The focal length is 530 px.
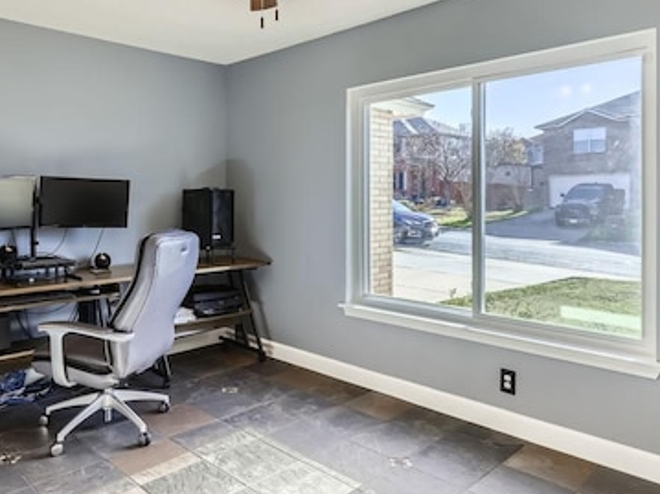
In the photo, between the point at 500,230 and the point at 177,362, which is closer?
the point at 500,230

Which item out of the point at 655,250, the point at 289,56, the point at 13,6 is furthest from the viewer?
the point at 289,56

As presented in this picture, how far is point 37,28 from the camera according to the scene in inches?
136

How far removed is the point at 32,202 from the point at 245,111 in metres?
1.95

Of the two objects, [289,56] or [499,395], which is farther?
[289,56]

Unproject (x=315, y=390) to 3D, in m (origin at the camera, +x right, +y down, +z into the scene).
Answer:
(-0.11, 0.96, 3.68)

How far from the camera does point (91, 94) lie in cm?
378

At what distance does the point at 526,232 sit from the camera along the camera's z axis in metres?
3.08

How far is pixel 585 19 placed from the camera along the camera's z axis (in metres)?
2.64

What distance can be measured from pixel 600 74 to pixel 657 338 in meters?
1.30

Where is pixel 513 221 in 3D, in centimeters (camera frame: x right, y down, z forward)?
(105, -16, 312)

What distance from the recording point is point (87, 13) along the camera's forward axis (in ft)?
10.6

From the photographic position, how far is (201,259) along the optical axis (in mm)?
4200

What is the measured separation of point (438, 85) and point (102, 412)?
292 centimetres

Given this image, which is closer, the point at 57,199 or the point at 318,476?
the point at 318,476

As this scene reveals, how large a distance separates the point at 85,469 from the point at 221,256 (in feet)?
7.09

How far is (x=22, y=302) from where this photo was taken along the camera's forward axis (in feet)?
9.76

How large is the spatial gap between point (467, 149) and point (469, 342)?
1.15m

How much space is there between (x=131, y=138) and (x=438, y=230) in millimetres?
2480

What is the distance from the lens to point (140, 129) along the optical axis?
4101 mm

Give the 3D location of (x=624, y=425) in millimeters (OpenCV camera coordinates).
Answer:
(1383, 833, 2695)

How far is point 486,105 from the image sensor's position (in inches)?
123

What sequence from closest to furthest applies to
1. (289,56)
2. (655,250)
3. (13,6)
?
(655,250) → (13,6) → (289,56)
